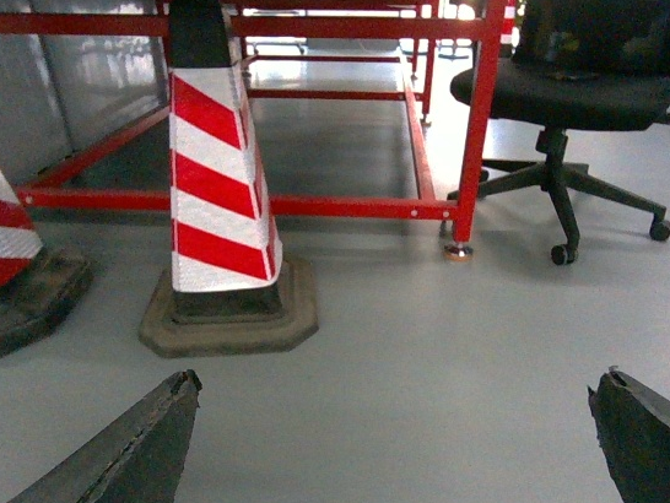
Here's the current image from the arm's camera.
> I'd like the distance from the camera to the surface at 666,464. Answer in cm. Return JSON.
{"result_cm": 7.5}
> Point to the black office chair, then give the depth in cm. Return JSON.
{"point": [593, 68], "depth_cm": 140.2}
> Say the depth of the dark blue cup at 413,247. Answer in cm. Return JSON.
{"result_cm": null}
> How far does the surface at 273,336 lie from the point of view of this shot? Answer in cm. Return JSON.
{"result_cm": 97.6}
